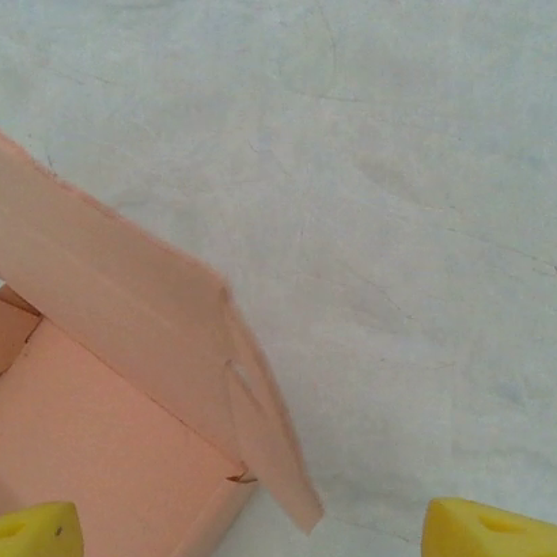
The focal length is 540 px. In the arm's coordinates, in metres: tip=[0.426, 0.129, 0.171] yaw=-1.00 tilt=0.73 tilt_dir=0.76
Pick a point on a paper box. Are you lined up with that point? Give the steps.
Paper box: at (108, 386)
Going straight down, the gripper lands at: (307, 490)
Error right in the picture ≈ -0.100 m
Error up in the picture ≈ 0.051 m
Picture right, in the arm's axes = (cos(yaw), sin(yaw)) = (cos(-1.00), sin(-1.00)) = (0.540, -0.841)
Picture up, in the arm's axes = (-sin(yaw), cos(yaw)) = (0.841, 0.540)
Move = error right × picture right + error up × picture up = -0.100 × (0.540, -0.841) + 0.051 × (0.841, 0.540) = (-0.011, 0.112) m
Target = tip + move = (0.426, 0.129) + (-0.011, 0.112) = (0.415, 0.241) m
Distance to move = √((-0.011)² + 0.112²) = 0.113 m
Lined up (within 0.02 m)? 0.113 ≥ 0.02, so no
